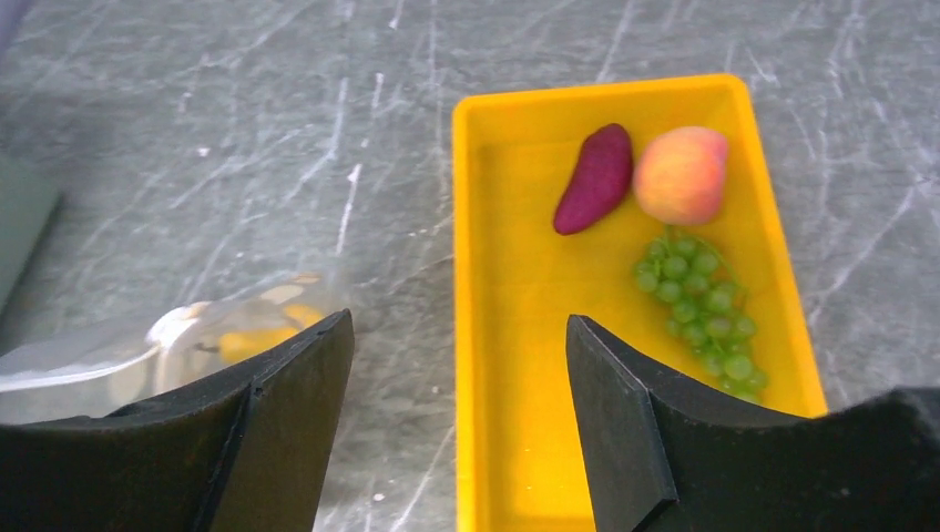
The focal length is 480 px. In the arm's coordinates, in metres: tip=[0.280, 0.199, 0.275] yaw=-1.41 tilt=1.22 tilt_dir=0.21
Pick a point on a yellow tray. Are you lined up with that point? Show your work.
Yellow tray: pixel (537, 276)
Where the gripper would land if it went straight down: (519, 393)
Offset right in the picture ≈ 0.018 m
Offset up in the picture ≈ 0.099 m
Picture right, in the arm's axes = (cos(yaw), sin(yaw)) = (cos(-1.41), sin(-1.41)) = (0.160, -0.987)
Picture up, in the arm's axes = (-sin(yaw), cos(yaw)) = (0.987, 0.160)
Move = offset right × picture right + offset up × picture up = 0.018 × (0.160, -0.987) + 0.099 × (0.987, 0.160) = (0.101, -0.002) m
Target = tip + move = (0.280, 0.199) + (0.101, -0.002) = (0.381, 0.197) m
Length of the move = √(0.101² + (-0.002)²) = 0.101 m
Lined up (within 0.02 m)? 0.101 ≥ 0.02, so no
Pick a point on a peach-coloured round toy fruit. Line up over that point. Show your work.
Peach-coloured round toy fruit: pixel (680, 169)
Where the gripper would land if it went straight down: (519, 393)
Offset right in the picture ≈ 0.132 m
Offset up in the picture ≈ 0.160 m
Picture right, in the arm's axes = (cos(yaw), sin(yaw)) = (cos(-1.41), sin(-1.41)) = (0.160, -0.987)
Picture up, in the arm's axes = (-sin(yaw), cos(yaw)) = (0.987, 0.160)
Move = offset right × picture right + offset up × picture up = 0.132 × (0.160, -0.987) + 0.160 × (0.987, 0.160) = (0.179, -0.105) m
Target = tip + move = (0.280, 0.199) + (0.179, -0.105) = (0.459, 0.094) m
Length of the move = √(0.179² + (-0.105)²) = 0.208 m
Lined up to begin with (within 0.02 m)? 0.208 ≥ 0.02, so no
